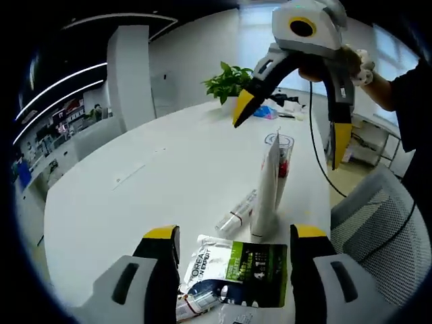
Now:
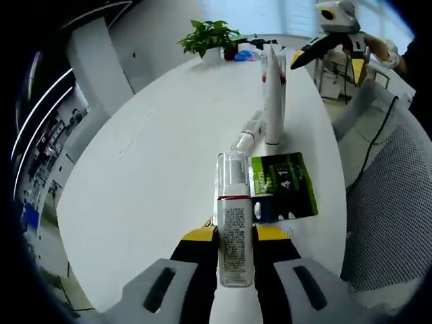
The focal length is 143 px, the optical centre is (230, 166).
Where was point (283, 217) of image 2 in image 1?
[246, 304]
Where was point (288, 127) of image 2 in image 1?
[282, 210]
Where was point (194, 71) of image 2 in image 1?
[211, 117]
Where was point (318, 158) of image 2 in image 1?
hidden
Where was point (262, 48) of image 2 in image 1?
[282, 105]
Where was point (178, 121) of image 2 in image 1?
[178, 173]
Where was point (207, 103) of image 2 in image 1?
[211, 162]
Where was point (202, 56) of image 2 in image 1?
[222, 103]
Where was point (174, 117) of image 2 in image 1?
[175, 167]
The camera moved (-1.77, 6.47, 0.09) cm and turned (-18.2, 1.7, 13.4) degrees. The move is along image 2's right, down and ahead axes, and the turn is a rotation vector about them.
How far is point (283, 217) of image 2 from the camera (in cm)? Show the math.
Match in image 1: (246, 304)
Lens distortion: too large to triangulate
Depth ≈ 18.4 cm
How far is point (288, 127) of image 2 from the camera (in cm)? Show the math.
Match in image 1: (282, 210)
Lens distortion: too large to triangulate
Depth ≈ 29.2 cm
